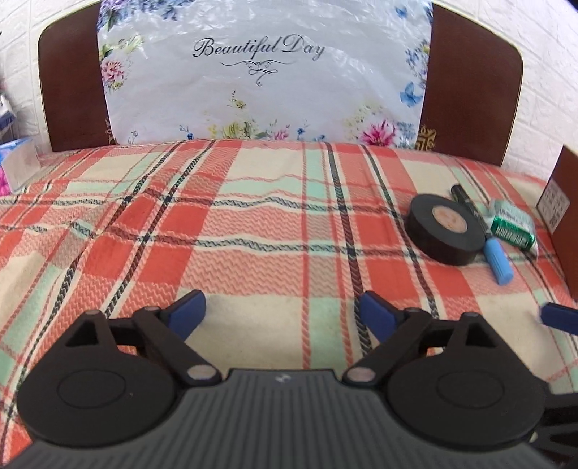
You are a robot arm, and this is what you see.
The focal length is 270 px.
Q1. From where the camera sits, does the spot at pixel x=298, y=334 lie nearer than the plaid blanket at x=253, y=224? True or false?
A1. true

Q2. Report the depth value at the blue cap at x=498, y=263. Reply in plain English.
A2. Somewhere near 0.167 metres.

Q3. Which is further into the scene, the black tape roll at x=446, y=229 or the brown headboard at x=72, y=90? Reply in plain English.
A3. The brown headboard is further away.

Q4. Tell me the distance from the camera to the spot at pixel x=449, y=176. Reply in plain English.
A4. It's roughly 0.288 metres from the lens.

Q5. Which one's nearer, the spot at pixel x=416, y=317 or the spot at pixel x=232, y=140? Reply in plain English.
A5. The spot at pixel x=416, y=317 is nearer the lens.

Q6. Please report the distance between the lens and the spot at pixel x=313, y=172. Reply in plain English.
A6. Around 0.262 metres.

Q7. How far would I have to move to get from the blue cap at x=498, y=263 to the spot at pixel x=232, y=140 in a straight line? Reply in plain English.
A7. ~0.331 metres

